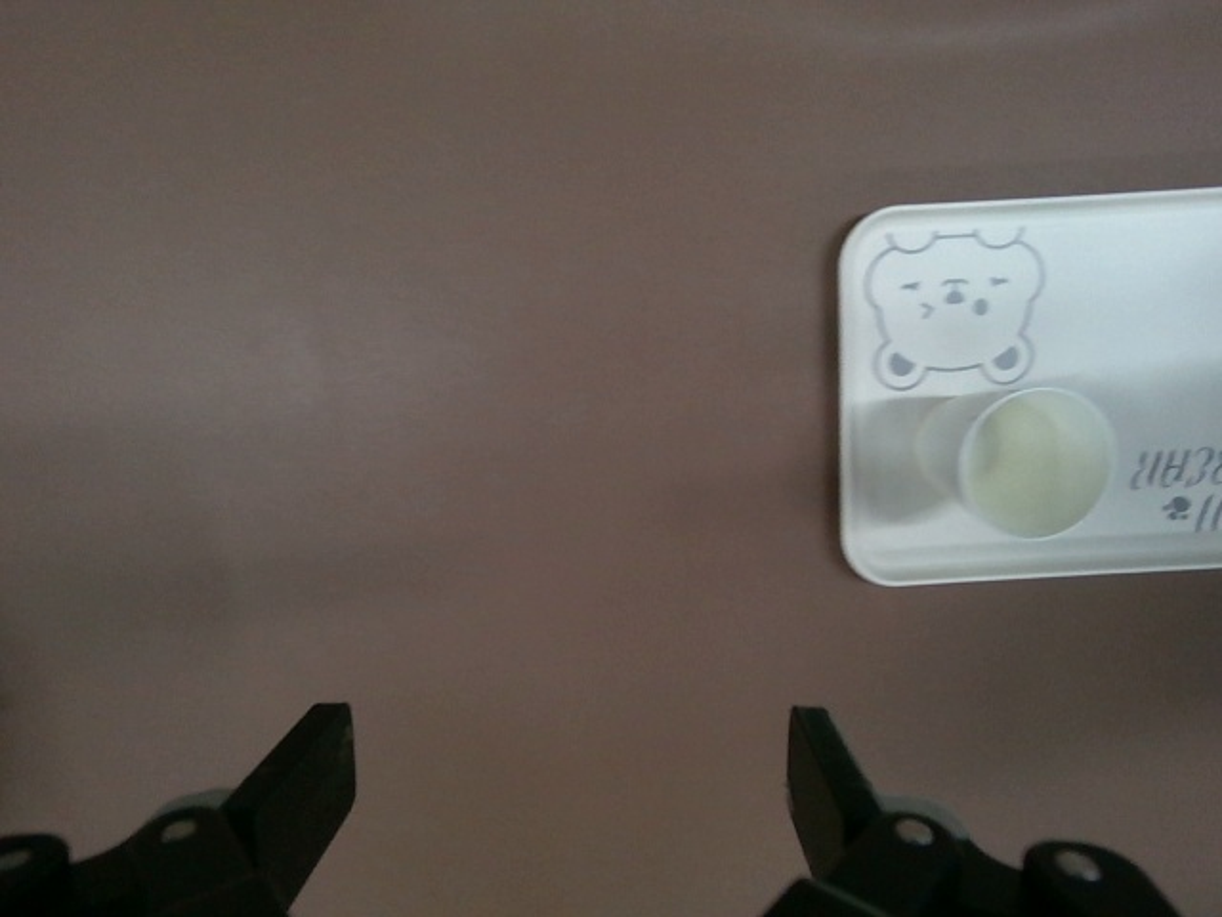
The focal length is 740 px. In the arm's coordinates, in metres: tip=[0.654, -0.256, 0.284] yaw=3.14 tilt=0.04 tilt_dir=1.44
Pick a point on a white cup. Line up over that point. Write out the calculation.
White cup: at (1024, 457)
Spot straight below the gripper: (602, 509)
Gap right in the image ~ 0.253 m
Gap up in the image ~ 0.026 m
Image right, in the arm's axes = (cos(yaw), sin(yaw)) = (cos(3.14), sin(3.14)) = (-1.000, 0.002)
Image up, in the arm's axes = (-sin(yaw), cos(yaw)) = (-0.002, -1.000)
Move = gap right * image right + gap up * image up = 0.253 * (-1.000, 0.002) + 0.026 * (-0.002, -1.000) = (-0.253, -0.025) m
New position = tip + move = (0.654, -0.256) + (-0.253, -0.025) = (0.401, -0.281) m
Length of the move = sqrt((-0.253)**2 + (-0.025)**2) = 0.254 m
Lined up to begin with (within 0.02 m)? 0.254 >= 0.02, so no
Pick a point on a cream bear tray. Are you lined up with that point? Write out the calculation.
Cream bear tray: at (1083, 295)
Spot straight below the gripper: (602, 509)
Gap right in the image ~ 0.283 m
Gap up in the image ~ 0.120 m
Image right, in the arm's axes = (cos(yaw), sin(yaw)) = (cos(3.14), sin(3.14)) = (-1.000, 0.002)
Image up, in the arm's axes = (-sin(yaw), cos(yaw)) = (-0.002, -1.000)
Move = gap right * image right + gap up * image up = 0.283 * (-1.000, 0.002) + 0.120 * (-0.002, -1.000) = (-0.283, -0.119) m
New position = tip + move = (0.654, -0.256) + (-0.283, -0.119) = (0.371, -0.375) m
Length of the move = sqrt((-0.283)**2 + (-0.119)**2) = 0.307 m
Lined up (within 0.02 m)? 0.307 >= 0.02, so no
